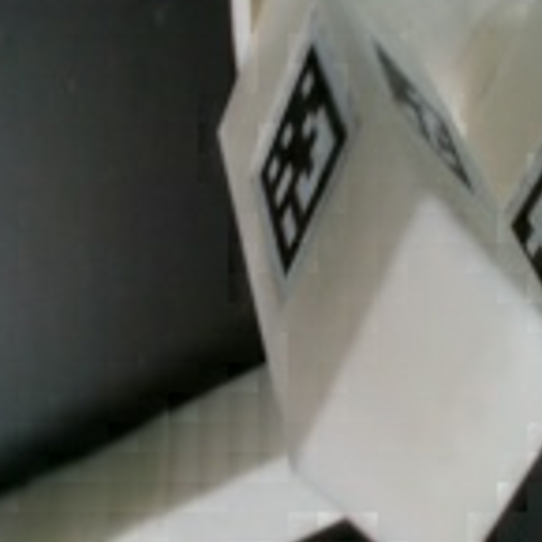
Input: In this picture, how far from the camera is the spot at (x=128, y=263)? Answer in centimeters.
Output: 18.9 cm
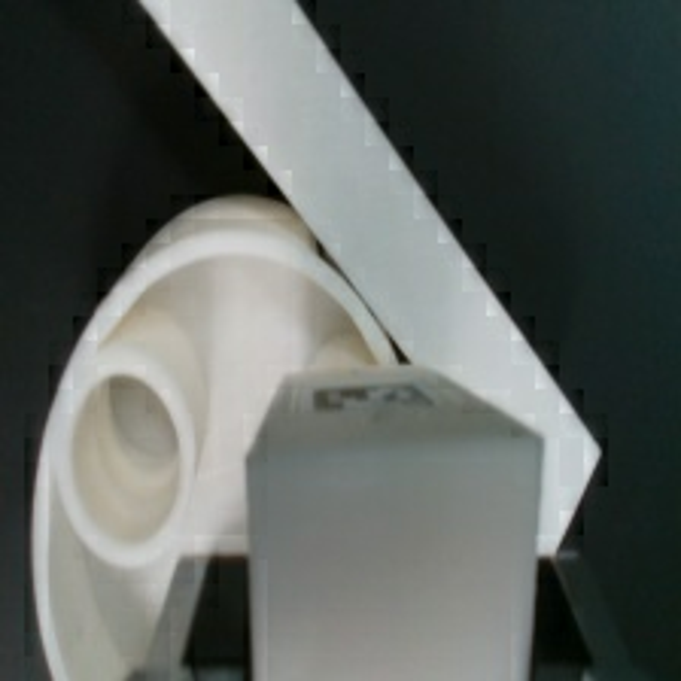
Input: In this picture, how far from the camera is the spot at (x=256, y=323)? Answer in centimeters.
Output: 13.6 cm
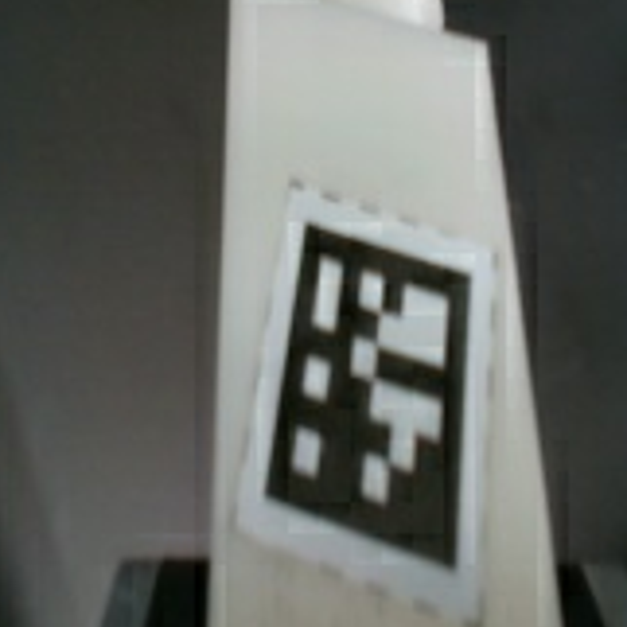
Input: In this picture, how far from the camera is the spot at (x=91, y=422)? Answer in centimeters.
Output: 19.5 cm
